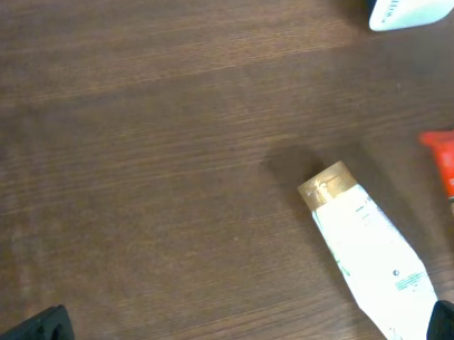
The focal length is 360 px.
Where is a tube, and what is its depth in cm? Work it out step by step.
Position in the image: (379, 263)
Edges: (355, 299), (418, 257)
Apparent size = √((418 - 355)² + (299 - 257)²) = 76 px
Real size ≈ 6.6 cm
Depth = focal length · real size / apparent size = 360 · 6.6 / 76 = 31.3 cm
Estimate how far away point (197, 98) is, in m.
0.370
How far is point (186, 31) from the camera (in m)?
0.382
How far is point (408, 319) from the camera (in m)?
0.307
